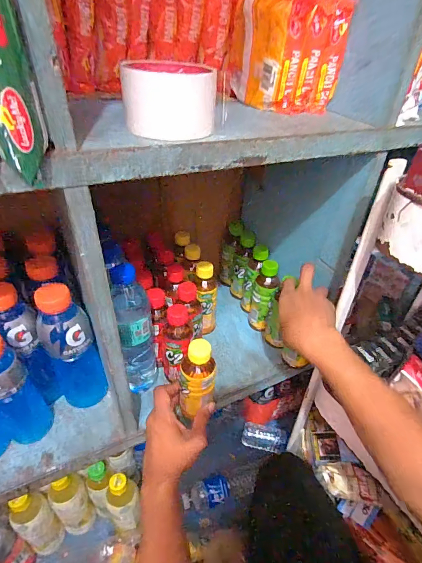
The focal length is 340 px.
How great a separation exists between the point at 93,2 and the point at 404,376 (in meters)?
0.56

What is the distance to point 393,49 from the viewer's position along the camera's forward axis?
35.8cm

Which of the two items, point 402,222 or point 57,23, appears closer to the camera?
point 402,222

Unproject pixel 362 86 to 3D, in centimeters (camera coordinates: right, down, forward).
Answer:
(17.7, -22.4, 39.7)

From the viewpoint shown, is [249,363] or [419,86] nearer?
[419,86]

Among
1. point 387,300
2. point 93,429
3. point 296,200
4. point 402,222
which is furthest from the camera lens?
point 387,300

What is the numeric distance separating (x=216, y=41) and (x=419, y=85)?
0.26m

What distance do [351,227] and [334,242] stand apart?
0.04 m

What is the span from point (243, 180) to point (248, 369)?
36.6 cm

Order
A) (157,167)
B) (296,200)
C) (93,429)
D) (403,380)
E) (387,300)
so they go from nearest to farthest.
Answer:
(157,167)
(403,380)
(93,429)
(296,200)
(387,300)

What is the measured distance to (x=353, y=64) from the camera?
400 millimetres

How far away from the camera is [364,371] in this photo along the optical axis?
37.0 centimetres

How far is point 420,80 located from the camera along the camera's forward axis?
0.40m

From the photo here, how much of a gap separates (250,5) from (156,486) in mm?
563

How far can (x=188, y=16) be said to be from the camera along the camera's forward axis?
0.42 meters

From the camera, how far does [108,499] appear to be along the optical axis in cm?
61.1

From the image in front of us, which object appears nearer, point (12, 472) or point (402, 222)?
point (402, 222)

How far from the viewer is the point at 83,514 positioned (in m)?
0.66

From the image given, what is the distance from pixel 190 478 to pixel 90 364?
44.0 cm

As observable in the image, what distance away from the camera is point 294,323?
1.390 ft

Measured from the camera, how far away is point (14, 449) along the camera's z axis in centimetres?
47.4

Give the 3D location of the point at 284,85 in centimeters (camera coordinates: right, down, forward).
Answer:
(8.5, -22.2, 39.5)

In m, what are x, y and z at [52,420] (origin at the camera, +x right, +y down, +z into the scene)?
(-0.239, 0.212, 0.507)
